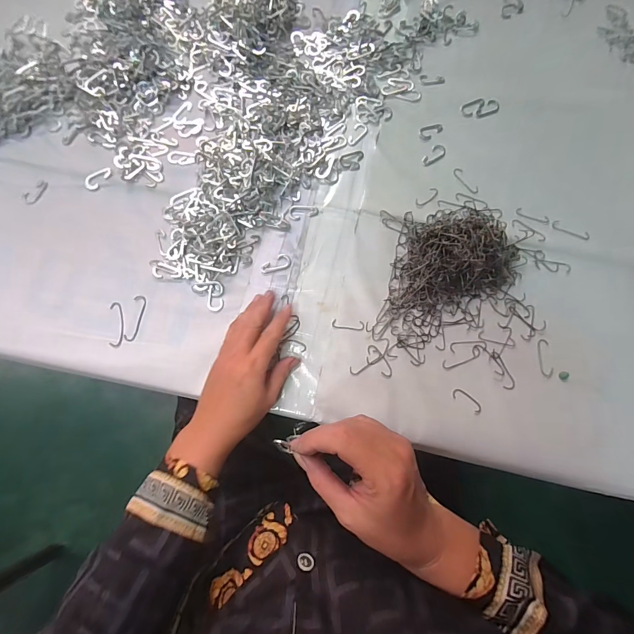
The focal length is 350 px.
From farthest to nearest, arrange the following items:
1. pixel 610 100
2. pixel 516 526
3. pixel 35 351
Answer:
pixel 516 526 > pixel 610 100 > pixel 35 351

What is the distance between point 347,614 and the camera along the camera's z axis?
9.02 inches

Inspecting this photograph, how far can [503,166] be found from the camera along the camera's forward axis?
456 millimetres

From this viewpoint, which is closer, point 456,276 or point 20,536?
point 456,276

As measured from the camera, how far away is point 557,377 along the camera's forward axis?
15.34 inches

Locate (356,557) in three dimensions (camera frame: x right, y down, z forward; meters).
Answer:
(0.030, 0.183, 0.266)

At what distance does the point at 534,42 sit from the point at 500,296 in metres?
0.408

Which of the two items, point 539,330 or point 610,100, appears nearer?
point 539,330

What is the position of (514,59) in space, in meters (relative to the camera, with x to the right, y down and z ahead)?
(0.286, -0.374, 0.506)

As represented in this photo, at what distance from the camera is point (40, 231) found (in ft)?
1.420

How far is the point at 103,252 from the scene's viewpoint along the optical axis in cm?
42.1

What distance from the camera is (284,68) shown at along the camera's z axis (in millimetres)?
475

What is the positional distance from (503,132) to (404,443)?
444 millimetres

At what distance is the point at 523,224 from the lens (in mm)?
431

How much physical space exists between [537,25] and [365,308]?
51.8 centimetres

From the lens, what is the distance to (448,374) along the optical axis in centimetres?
39.1

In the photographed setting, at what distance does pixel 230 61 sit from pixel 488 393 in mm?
544

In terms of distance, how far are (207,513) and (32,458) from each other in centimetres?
138.3

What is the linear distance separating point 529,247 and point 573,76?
0.287 m

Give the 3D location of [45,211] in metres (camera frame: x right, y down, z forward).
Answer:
(-0.341, -0.132, 0.438)

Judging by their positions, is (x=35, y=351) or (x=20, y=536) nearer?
(x=35, y=351)

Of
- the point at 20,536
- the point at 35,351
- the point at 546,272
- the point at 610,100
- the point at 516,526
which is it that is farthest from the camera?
the point at 20,536

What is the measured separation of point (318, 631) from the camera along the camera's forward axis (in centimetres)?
22.0
